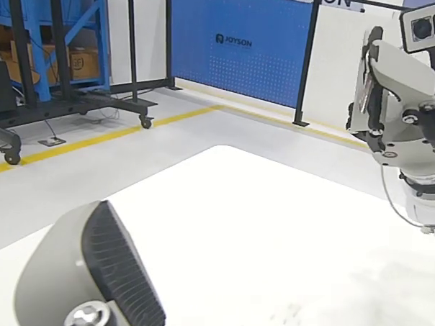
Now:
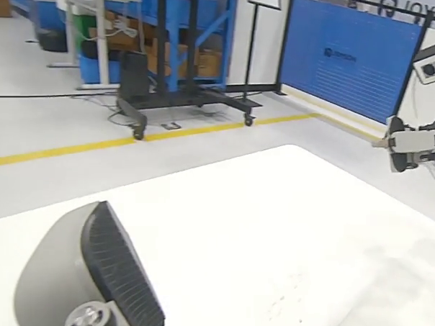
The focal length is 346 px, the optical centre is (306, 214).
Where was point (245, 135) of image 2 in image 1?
[145, 140]
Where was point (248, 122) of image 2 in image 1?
[145, 125]
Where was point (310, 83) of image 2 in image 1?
[205, 74]
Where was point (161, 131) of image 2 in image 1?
[41, 149]
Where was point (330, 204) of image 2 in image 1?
[294, 205]
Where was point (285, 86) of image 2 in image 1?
[178, 80]
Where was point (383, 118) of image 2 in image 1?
[288, 102]
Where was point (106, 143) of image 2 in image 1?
out of view
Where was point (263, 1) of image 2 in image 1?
out of view
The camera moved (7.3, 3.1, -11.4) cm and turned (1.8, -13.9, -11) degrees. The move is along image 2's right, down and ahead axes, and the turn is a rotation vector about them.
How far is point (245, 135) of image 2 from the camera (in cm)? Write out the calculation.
Match in image 1: (145, 140)
Lens distortion: small
Without the rotation = (145, 140) rotated by (-1.8, 13.9, 11) degrees = (253, 137)
Shift in x = 253 - 245 = 8 px, too small to triangulate
Depth by eye ~ 269.5 cm
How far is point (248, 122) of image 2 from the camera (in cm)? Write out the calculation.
Match in image 1: (145, 125)
Lens distortion: small
Without the rotation = (145, 125) rotated by (-1.8, 13.9, 11) degrees = (256, 123)
Shift in x = 256 - 248 = 8 px, too small to triangulate
Depth by eye ~ 290.3 cm
